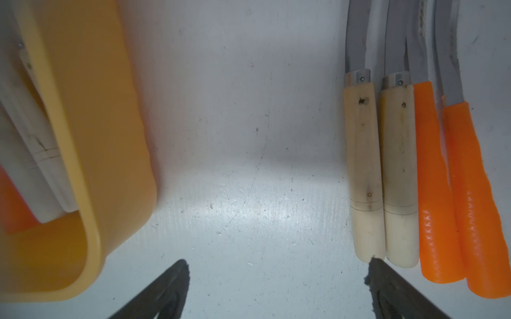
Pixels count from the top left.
1. Which sideways error, left or right from the camera's view, does the gripper have when the pale wooden sickle handle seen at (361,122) is the reference?
A) left B) right
A) left
2. If rows were numbered upward starting from the bottom edge, which of the pale wooden sickle handle or the grey-bladed sickle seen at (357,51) would be in a lower-numbered row?
A) the grey-bladed sickle B) the pale wooden sickle handle
B) the pale wooden sickle handle
3. Which of the gripper's sides, left or right, faces away from the pale wooden sickle handle from the wrist camera's view?
A) right B) left
B) left
4. In a NumPy image array indexed as img[row, col] with row 0 at the top, is the row index of the grey-bladed sickle smaller than that of the pale wooden sickle handle?
A) yes B) no
A) yes
